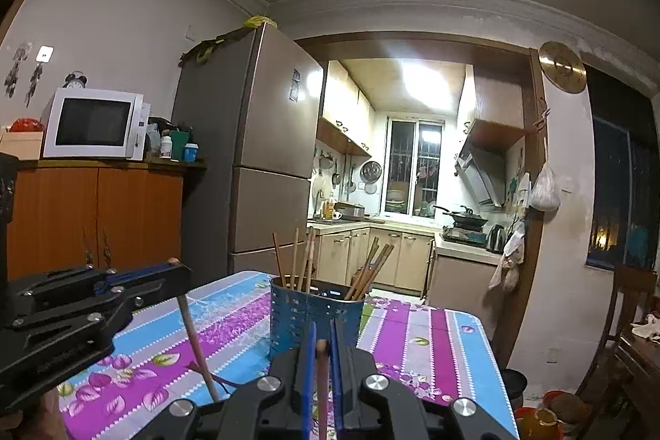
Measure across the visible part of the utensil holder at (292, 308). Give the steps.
Real size ≈ 14.0 cm
Edge pixels: (270, 316), (361, 318)
Size in pixels = sqrt((361 - 270)^2 + (318 - 316)^2) = 91 px
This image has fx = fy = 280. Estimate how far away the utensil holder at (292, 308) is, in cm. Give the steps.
Distance = focal length * real size / size in pixels = 280 * 14.0 / 91 = 43.1 cm
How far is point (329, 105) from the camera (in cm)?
204.6
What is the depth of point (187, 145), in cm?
99.2
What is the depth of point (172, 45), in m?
1.038
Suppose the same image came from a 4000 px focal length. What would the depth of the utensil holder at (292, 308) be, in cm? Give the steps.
Distance = focal length * real size / size in pixels = 4000 * 14.0 / 91 = 615.4 cm
